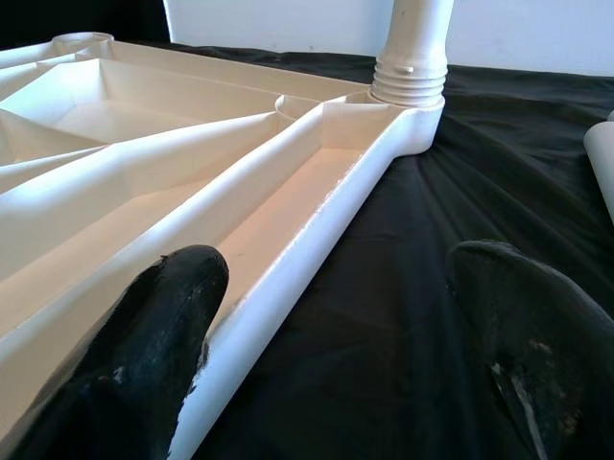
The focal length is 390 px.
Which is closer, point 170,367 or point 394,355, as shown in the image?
point 170,367

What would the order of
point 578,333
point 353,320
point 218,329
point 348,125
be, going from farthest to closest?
point 348,125 → point 353,320 → point 218,329 → point 578,333

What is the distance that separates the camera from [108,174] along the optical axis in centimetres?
18.7

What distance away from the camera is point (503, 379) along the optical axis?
0.076 meters

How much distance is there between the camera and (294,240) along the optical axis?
149 mm

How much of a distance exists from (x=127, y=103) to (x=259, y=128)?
0.529 ft

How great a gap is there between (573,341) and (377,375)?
8.7cm

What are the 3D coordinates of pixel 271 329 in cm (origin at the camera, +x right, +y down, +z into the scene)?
(-1.3, 4.0, 14.7)

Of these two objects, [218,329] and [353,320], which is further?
[353,320]

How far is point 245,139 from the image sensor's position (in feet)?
0.766

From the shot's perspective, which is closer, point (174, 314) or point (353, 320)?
point (174, 314)

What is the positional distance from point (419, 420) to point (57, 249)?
16.1 cm

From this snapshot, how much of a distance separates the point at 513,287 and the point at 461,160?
246 millimetres

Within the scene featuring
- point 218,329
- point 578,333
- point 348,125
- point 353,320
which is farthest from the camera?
point 348,125

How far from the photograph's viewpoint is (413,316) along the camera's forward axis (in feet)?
0.532

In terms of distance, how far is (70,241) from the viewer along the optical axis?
6.81 inches

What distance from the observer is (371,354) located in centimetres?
14.6

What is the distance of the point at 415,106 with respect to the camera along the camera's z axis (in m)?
0.270

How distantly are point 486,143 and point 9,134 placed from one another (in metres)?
0.333

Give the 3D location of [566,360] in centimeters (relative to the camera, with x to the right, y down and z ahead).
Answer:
(4.1, 2.2, 6.1)

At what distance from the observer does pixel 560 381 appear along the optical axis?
0.204ft

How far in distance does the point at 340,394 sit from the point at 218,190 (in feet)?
0.321

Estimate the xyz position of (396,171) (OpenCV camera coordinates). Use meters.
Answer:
(0.064, -0.038, 0.280)
